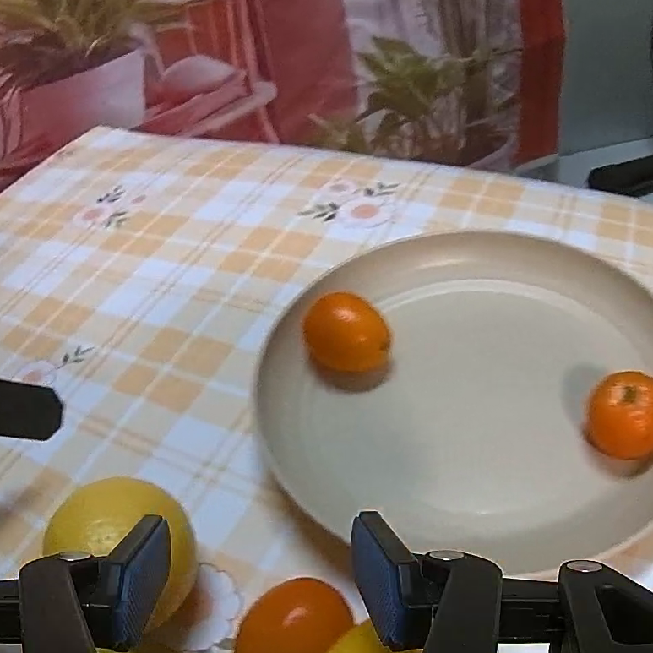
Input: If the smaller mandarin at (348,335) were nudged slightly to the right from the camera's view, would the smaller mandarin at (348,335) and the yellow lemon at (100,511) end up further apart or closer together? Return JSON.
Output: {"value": "further apart"}
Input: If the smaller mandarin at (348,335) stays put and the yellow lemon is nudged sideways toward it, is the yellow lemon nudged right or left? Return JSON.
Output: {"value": "right"}
